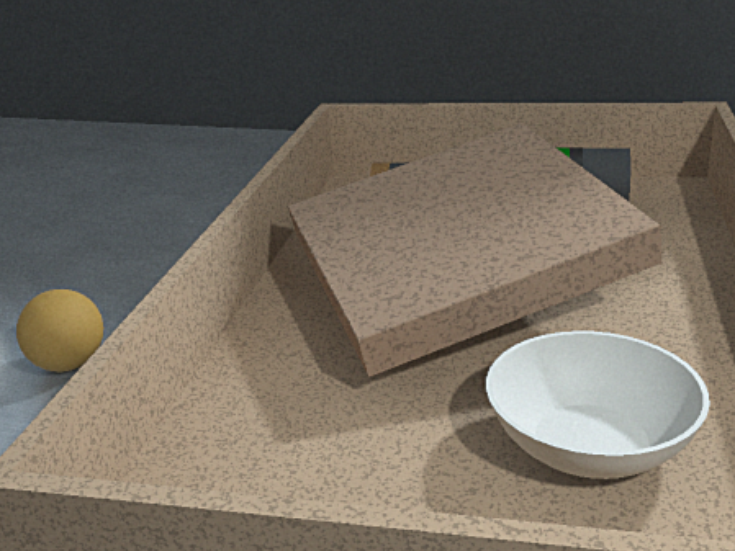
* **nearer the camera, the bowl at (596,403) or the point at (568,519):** The point at (568,519)
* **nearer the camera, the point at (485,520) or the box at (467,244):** The point at (485,520)
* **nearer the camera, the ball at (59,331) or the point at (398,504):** The point at (398,504)
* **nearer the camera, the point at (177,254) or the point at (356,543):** The point at (356,543)
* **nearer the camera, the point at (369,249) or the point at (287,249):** The point at (369,249)
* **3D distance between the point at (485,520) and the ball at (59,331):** 34 centimetres
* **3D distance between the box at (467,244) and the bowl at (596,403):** 13 centimetres
